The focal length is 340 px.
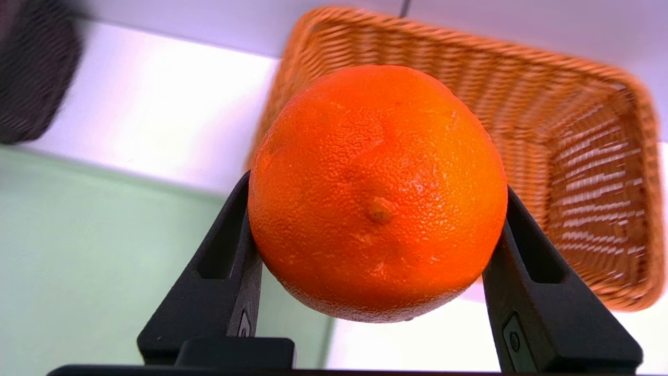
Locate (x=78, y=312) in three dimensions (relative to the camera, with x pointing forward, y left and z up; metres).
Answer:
(0.282, 0.217, -0.103)

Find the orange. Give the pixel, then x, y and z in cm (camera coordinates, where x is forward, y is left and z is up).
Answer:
(378, 193), at (6.9, -0.9, -0.1)

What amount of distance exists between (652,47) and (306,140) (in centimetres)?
35.3

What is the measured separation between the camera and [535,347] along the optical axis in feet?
0.230

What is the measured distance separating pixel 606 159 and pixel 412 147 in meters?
0.294

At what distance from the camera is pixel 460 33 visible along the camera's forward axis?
27.7 cm

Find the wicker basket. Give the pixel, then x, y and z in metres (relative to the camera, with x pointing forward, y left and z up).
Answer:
(522, 151), at (0.339, -0.187, 0.039)

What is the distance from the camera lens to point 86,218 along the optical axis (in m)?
0.307

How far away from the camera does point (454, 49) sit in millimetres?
280

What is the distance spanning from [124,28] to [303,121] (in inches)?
16.38

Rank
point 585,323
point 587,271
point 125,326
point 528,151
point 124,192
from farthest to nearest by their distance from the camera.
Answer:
point 528,151 > point 124,192 > point 125,326 > point 587,271 > point 585,323

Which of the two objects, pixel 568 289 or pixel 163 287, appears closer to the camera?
pixel 568 289

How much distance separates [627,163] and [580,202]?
0.147 ft

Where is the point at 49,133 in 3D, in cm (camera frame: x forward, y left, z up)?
(33.6, 28.8, 5.6)

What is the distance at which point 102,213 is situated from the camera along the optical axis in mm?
309

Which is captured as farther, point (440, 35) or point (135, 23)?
point (135, 23)

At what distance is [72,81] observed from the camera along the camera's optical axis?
14.04 inches

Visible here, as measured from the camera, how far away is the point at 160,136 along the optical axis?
1.117 feet

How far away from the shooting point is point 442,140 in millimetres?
74
